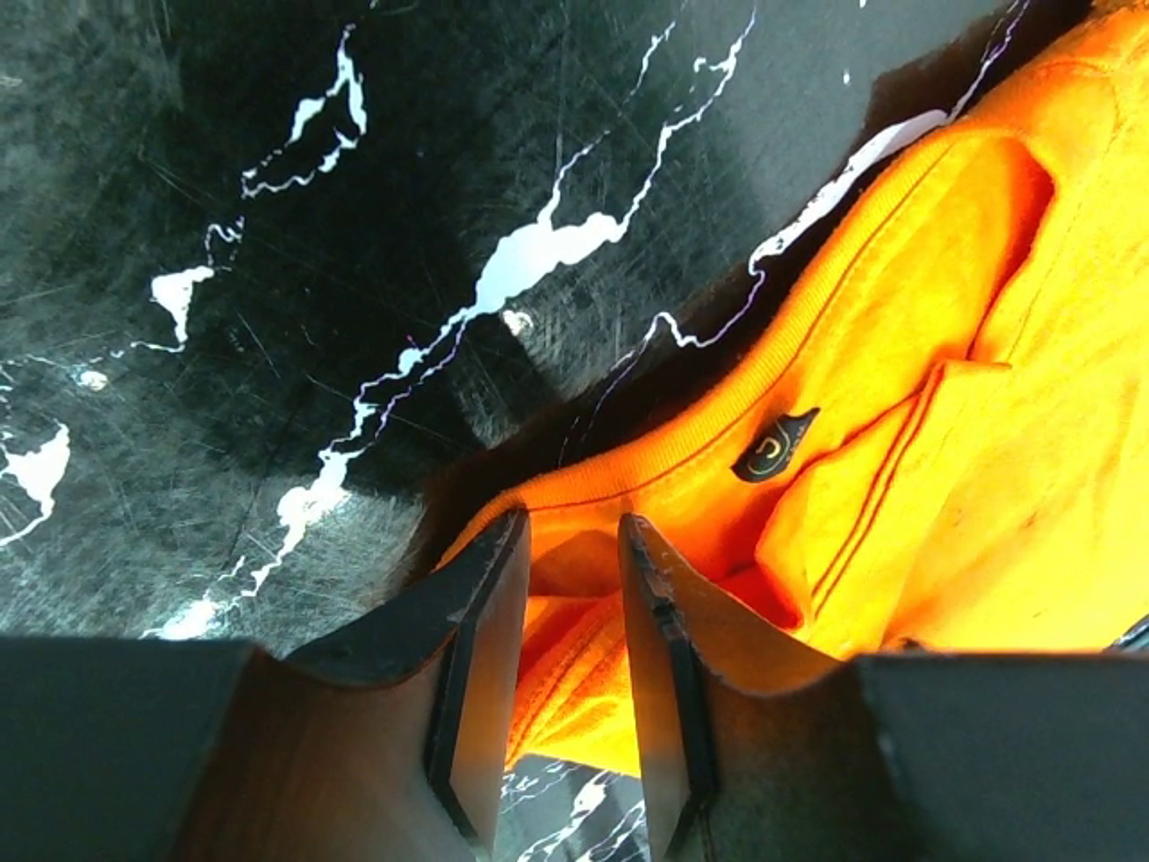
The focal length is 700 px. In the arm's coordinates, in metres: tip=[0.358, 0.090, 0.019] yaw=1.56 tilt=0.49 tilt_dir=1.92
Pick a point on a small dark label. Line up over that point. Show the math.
Small dark label: pixel (776, 448)
Where the gripper would land: (563, 521)
Gap right in the image ~ 0.053 m
Gap up in the image ~ 0.005 m
Image right, in the arm's axes = (cos(yaw), sin(yaw)) = (cos(1.56), sin(1.56)) = (0.011, 1.000)
Image up, in the arm's axes = (-sin(yaw), cos(yaw)) = (-1.000, 0.011)
Move = gap right * image right + gap up * image up = 0.053 * (0.011, 1.000) + 0.005 * (-1.000, 0.011) = (-0.004, 0.053) m
Goal = tip + move = (0.358, 0.090) + (-0.004, 0.053) = (0.354, 0.143) m
Distance to move = sqrt((-0.004)**2 + 0.053**2) = 0.053 m
Lined up before the move (within 0.02 m)? 0.053 >= 0.02, so no
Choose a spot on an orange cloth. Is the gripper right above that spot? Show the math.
Orange cloth: pixel (1002, 243)
Where the gripper would land: (563, 521)
Gap right in the image ~ 0.110 m
Gap up in the image ~ 0.044 m
Image right, in the arm's axes = (cos(yaw), sin(yaw)) = (cos(1.56), sin(1.56)) = (0.011, 1.000)
Image up, in the arm's axes = (-sin(yaw), cos(yaw)) = (-1.000, 0.011)
Move = gap right * image right + gap up * image up = 0.110 * (0.011, 1.000) + 0.044 * (-1.000, 0.011) = (-0.043, 0.110) m
Goal = tip + move = (0.358, 0.090) + (-0.043, 0.110) = (0.315, 0.200) m
Distance to move = sqrt((-0.043)**2 + 0.110**2) = 0.118 m
Lined up (within 0.02 m)? 0.118 >= 0.02, so no
